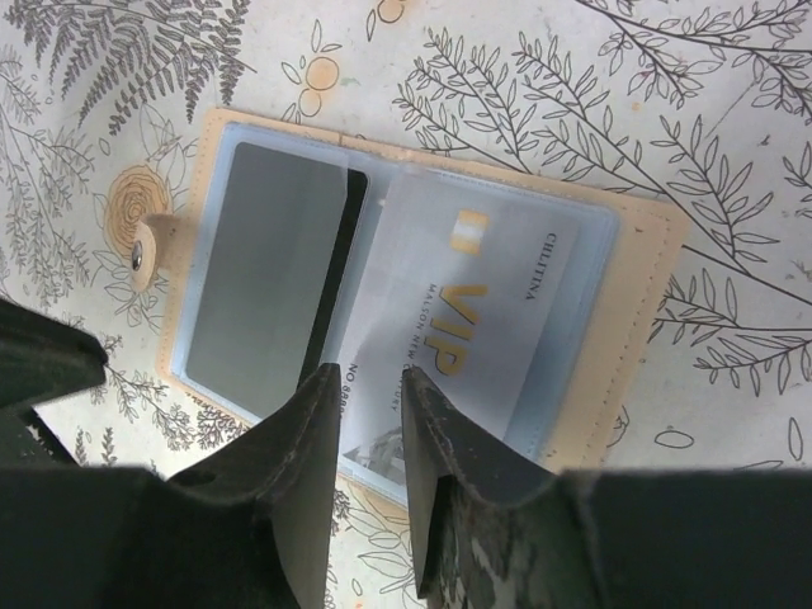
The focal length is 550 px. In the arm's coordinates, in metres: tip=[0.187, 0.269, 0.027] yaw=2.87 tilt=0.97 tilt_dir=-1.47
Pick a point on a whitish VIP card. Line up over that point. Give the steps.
Whitish VIP card: pixel (470, 246)
Where the gripper would land: (392, 373)
Gap right in the picture ≈ 0.023 m
Gap up in the picture ≈ 0.036 m
Picture right, in the arm's axes = (cos(yaw), sin(yaw)) = (cos(2.87), sin(2.87)) = (-0.963, 0.268)
Picture up, in the arm's axes = (-sin(yaw), cos(yaw)) = (-0.268, -0.963)
Move = gap right * picture right + gap up * picture up = 0.023 * (-0.963, 0.268) + 0.036 * (-0.268, -0.963) = (-0.032, -0.029) m
Goal = tip + move = (0.187, 0.269) + (-0.032, -0.029) = (0.155, 0.240) m
Distance to move = sqrt((-0.032)^2 + (-0.029)^2) = 0.043 m
Already lined up (within 0.02 m)? 0.043 >= 0.02, so no
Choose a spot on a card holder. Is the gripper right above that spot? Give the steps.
Card holder: pixel (373, 256)
Where the gripper would land: (392, 373)
Gap right in the picture ≈ -0.006 m
Gap up in the picture ≈ 0.035 m
Picture right, in the arm's axes = (cos(yaw), sin(yaw)) = (cos(2.87), sin(2.87)) = (-0.963, 0.268)
Picture up, in the arm's axes = (-sin(yaw), cos(yaw)) = (-0.268, -0.963)
Move = gap right * picture right + gap up * picture up = -0.006 * (-0.963, 0.268) + 0.035 * (-0.268, -0.963) = (-0.004, -0.035) m
Goal = tip + move = (0.187, 0.269) + (-0.004, -0.035) = (0.183, 0.234) m
Distance to move = sqrt((-0.004)^2 + (-0.035)^2) = 0.035 m
Lined up (within 0.02 m)? 0.035 >= 0.02, so no
